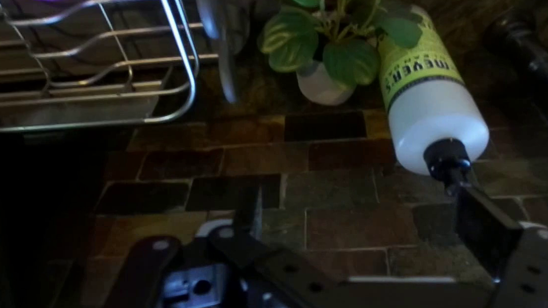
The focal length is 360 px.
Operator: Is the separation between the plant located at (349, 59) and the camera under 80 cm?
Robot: yep
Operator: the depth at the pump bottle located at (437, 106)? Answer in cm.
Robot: Approximately 24.1 cm.
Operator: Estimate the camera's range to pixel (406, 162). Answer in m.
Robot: I'd estimate 0.260 m.
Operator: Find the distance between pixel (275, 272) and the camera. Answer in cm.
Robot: I'd say 8.9 cm.
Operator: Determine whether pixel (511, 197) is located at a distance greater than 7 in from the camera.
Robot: yep
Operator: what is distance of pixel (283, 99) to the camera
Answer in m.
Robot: 0.440 m, roughly.
